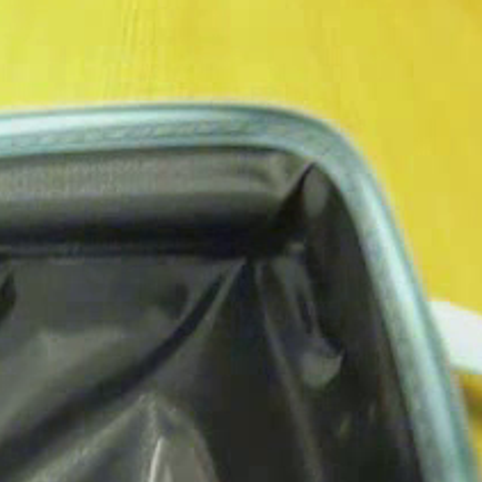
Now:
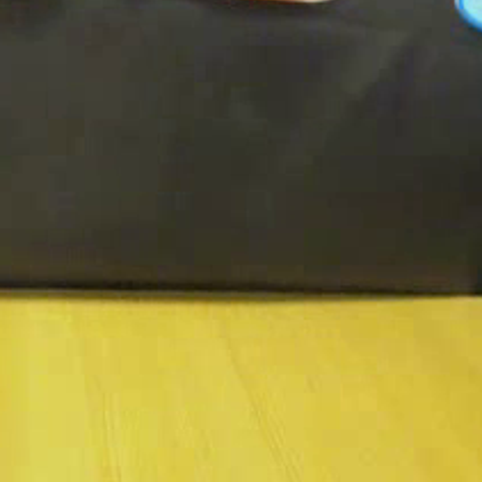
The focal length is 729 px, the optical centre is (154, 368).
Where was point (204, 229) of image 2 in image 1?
out of view
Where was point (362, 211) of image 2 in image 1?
out of view
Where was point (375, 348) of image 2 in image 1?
out of view
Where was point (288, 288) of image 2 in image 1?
out of view
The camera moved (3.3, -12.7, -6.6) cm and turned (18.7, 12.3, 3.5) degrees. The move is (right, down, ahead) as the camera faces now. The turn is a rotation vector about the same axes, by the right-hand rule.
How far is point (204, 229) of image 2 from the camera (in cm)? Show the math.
In image 1: out of view, so can't triangulate
Depth by eye ≈ 66.5 cm
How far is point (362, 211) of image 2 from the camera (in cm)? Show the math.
In image 1: out of view, so can't triangulate
Depth by eye ≈ 67.4 cm
